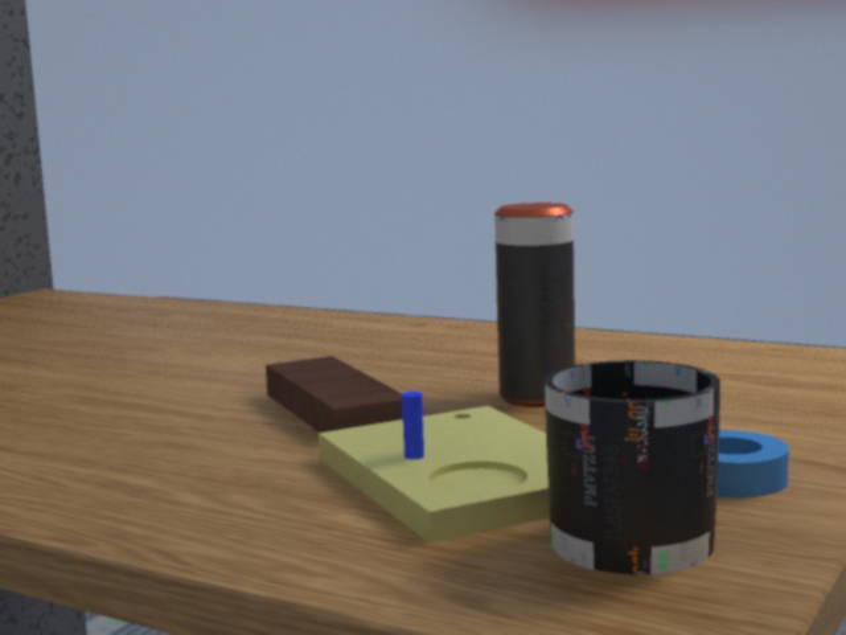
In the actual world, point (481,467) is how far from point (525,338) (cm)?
Roughly 17 cm.

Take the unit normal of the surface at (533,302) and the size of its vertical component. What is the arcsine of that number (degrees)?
Roughly 0°.

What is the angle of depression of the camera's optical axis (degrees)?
Roughly 11°.

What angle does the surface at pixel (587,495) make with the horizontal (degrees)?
Roughly 88°.

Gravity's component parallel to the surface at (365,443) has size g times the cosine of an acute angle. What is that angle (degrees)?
Roughly 90°.

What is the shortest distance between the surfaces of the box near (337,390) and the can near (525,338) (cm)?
Roughly 8 cm.

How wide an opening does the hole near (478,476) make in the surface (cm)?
Roughly 5 cm.

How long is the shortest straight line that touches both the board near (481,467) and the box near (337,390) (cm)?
Roughly 2 cm.

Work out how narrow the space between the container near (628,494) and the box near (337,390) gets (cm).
Roughly 18 cm.

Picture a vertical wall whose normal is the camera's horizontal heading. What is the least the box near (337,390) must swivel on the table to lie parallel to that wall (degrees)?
Roughly 66°.

